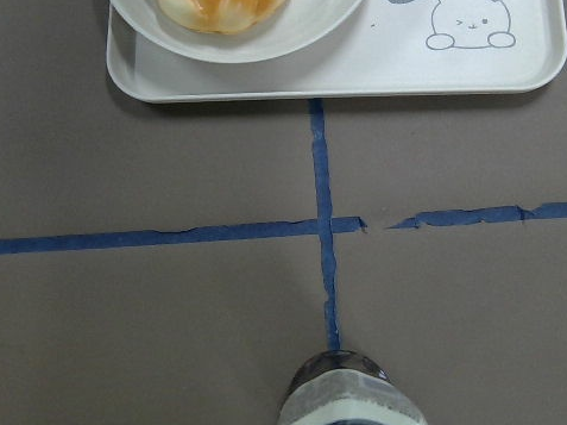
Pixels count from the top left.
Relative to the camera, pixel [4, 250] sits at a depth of 15 inches.
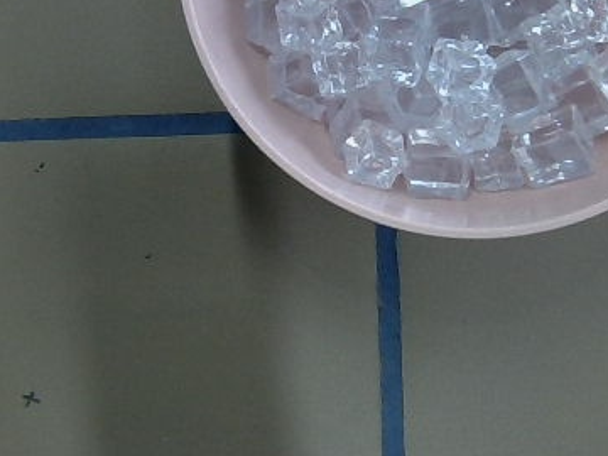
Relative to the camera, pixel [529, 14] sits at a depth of 11 inches.
